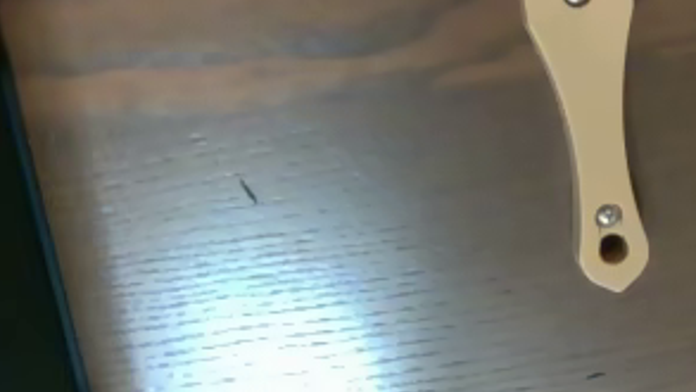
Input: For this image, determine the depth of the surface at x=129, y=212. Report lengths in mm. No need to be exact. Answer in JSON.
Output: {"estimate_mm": 288}
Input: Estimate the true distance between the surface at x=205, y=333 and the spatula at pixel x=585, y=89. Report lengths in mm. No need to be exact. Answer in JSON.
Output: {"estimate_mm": 166}
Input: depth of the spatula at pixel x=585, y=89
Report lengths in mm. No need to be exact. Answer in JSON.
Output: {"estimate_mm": 245}
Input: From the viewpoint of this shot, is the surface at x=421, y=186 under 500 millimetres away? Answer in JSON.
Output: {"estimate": true}
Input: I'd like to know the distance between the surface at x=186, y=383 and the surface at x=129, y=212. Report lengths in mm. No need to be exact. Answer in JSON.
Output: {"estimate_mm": 72}
